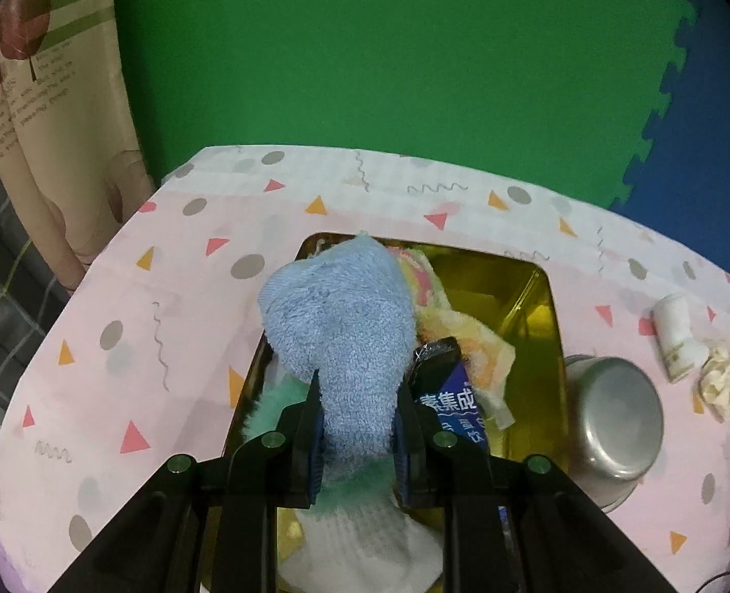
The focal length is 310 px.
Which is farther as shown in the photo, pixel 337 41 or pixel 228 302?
pixel 337 41

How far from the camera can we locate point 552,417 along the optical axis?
149mm

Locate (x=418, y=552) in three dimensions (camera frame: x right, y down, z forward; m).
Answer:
(0.026, 0.120, 0.110)

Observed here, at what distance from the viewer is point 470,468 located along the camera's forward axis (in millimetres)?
65

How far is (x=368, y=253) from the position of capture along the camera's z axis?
0.14 m

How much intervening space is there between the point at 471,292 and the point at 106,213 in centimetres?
49.6

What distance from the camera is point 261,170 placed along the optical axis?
1.182 feet

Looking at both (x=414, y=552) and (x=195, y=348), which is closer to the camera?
(x=414, y=552)

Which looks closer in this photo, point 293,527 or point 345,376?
point 345,376

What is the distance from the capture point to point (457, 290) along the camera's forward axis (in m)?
0.24

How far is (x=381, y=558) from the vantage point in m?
0.11

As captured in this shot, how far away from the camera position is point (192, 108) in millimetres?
384

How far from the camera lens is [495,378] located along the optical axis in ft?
0.54

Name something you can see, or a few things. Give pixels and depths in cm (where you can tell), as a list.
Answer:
- upturned steel bowl [614, 417]: 13.9 cm
- gold tin box [539, 304]: 19.5 cm
- yellow cloth [469, 330]: 16.0 cm
- dark blue packet [454, 402]: 14.1 cm
- scrunchie [716, 381]
- fluffy blue sock [339, 320]: 11.8 cm

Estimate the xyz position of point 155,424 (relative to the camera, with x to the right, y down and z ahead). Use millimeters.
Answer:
(-151, 93, 176)

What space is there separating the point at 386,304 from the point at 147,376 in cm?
20.5

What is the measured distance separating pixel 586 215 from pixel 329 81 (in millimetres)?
360

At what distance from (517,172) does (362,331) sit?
34.5cm
